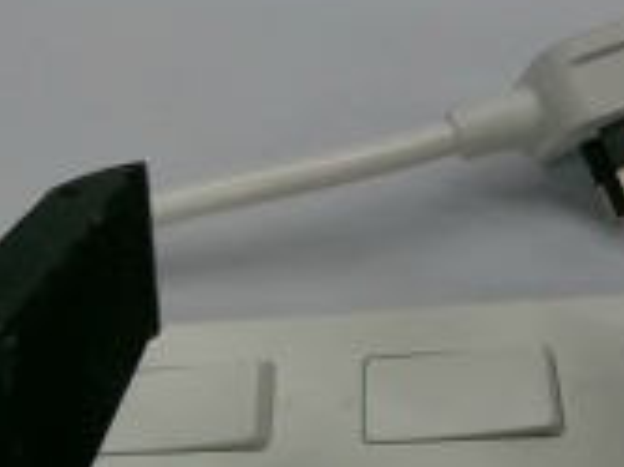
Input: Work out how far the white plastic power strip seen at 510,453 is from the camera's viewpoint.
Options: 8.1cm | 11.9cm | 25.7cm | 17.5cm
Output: 11.9cm
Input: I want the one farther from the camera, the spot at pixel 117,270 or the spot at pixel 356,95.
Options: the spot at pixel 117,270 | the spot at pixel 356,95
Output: the spot at pixel 356,95
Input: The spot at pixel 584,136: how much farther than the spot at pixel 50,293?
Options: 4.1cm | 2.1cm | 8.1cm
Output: 8.1cm
